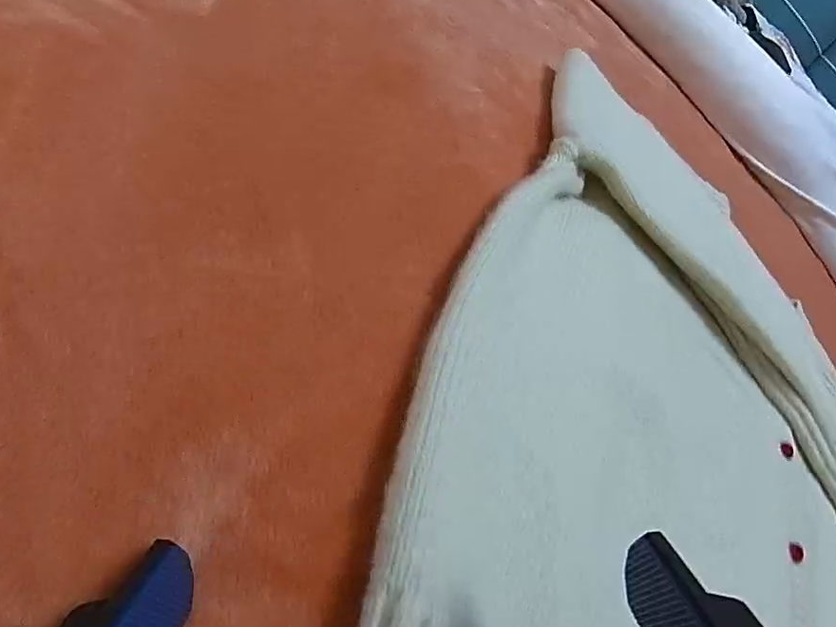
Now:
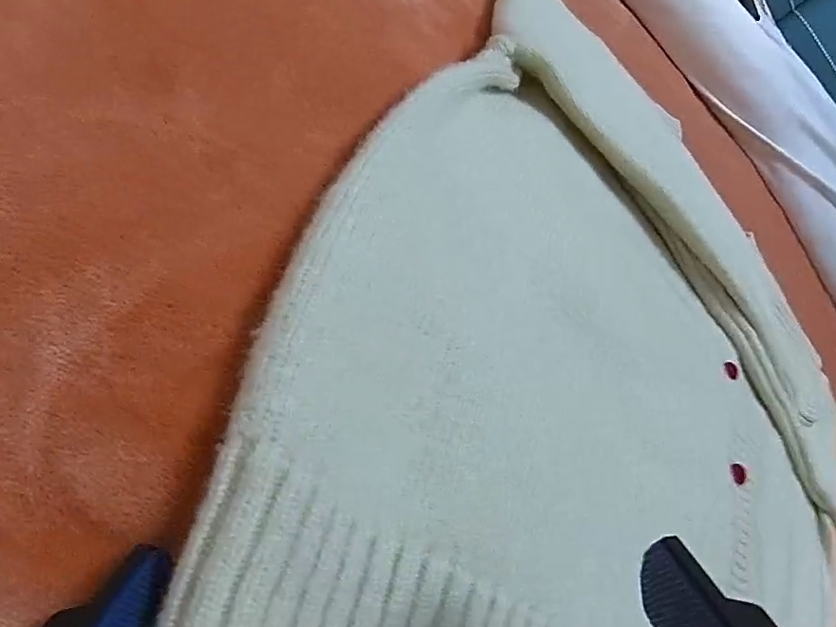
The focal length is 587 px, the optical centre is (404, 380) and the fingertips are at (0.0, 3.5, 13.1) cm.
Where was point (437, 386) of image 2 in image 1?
[539, 515]
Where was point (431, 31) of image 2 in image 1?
[498, 138]
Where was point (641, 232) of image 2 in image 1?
[700, 323]
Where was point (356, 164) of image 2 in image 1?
[454, 305]
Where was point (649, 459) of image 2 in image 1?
[714, 546]
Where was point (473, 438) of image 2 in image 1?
[570, 557]
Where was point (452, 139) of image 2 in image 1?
[531, 260]
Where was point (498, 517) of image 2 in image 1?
[592, 623]
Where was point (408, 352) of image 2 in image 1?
[515, 487]
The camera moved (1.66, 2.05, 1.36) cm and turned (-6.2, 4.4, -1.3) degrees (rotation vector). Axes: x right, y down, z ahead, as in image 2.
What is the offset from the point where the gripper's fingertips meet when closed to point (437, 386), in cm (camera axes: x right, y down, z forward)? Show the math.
Match in image 1: (539, 515)
Lens distortion: too large to triangulate
Depth ~ 15.6 cm
Right of the camera = (x - centre x) * depth / focal length = (437 - 404) * 15.6 / 587 = 0.9 cm
Down from the camera = (y - centre y) * depth / focal length = (386 - 380) * 15.6 / 587 = 0.2 cm
Offset = (right, down, depth) - fingertips = (0.9, 0.2, 15.6) - (0.0, 3.5, 13.1) = (0.9, -3.3, 2.5) cm
If I closed now, would that point be between the fingertips? no
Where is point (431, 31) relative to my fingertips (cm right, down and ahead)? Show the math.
Match in image 1: (498, 138)
Lens distortion: too large to triangulate
Depth ~ 25.6 cm
Right of the camera ~ 1.4 cm
Down from the camera ~ -17.4 cm
Offset = (right, down, depth) - fingertips = (1.4, -17.4, 25.6) - (0.0, 3.5, 13.1) = (1.4, -20.9, 12.5) cm
If I closed now, would that point be between the fingertips? no
